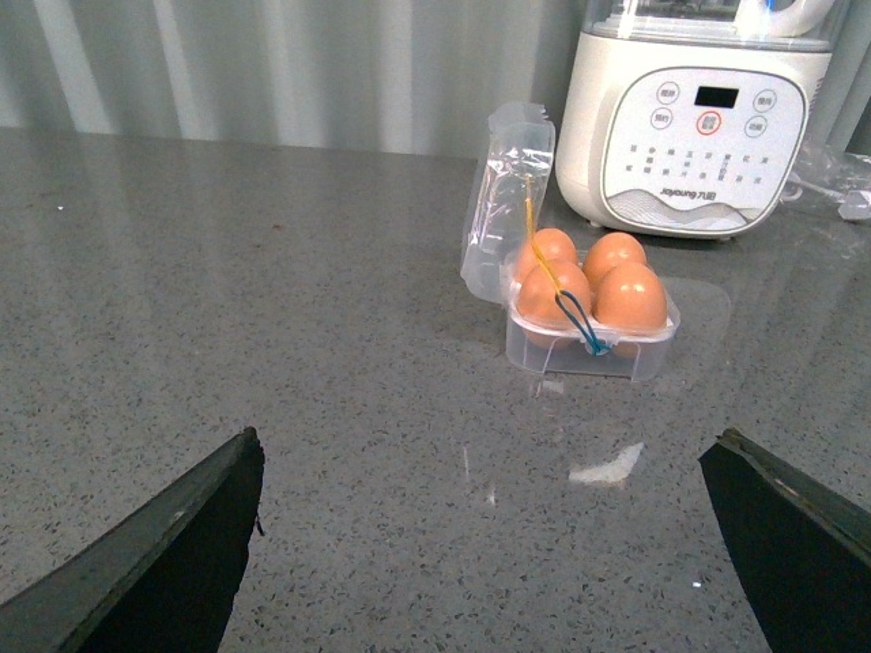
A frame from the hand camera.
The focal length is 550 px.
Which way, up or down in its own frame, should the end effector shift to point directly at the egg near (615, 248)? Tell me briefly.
Shift down.
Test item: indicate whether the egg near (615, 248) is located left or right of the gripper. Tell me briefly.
The egg near (615, 248) lies to the gripper's right.
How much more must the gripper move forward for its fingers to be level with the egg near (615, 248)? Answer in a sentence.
The fingertips would draw even with the egg near (615, 248) after a forward move of 24.9 cm.
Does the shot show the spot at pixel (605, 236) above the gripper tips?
Yes.
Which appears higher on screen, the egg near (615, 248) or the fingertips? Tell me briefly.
In the picture, the egg near (615, 248) appears higher than the fingertips.
